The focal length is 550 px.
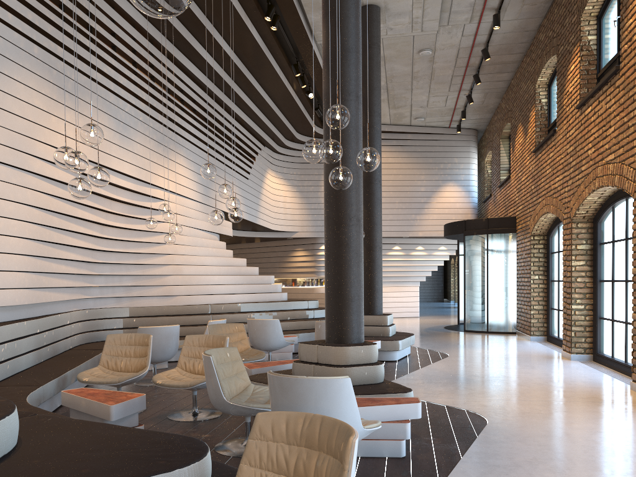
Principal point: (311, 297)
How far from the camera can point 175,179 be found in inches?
377

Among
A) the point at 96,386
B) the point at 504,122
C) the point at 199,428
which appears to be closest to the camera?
the point at 199,428

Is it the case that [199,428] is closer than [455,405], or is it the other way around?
[199,428]

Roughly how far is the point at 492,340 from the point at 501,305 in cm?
172

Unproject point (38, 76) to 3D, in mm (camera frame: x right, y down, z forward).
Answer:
(-3023, -2456, 6068)

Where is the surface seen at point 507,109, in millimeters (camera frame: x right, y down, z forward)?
(4966, -4779, 13866)

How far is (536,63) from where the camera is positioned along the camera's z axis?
1079 cm

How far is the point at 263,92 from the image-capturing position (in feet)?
41.5

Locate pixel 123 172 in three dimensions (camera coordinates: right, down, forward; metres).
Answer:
(-2.69, -1.79, 7.84)

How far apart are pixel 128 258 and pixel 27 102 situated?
335cm

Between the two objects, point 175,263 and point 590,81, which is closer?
point 590,81

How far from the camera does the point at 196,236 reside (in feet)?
34.4

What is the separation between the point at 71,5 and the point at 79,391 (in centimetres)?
494

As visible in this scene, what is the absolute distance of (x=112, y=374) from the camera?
18.6 feet

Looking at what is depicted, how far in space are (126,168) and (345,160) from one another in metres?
4.15

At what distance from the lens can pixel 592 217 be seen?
27.9 feet

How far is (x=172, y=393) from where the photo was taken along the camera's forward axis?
6.47 m

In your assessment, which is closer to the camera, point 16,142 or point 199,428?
point 199,428

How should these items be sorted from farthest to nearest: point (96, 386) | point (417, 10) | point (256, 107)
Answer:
point (256, 107) > point (417, 10) > point (96, 386)

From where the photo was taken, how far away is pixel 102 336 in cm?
876

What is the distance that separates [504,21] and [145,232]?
7681 millimetres

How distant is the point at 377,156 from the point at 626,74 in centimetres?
450

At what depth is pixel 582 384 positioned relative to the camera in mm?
6680
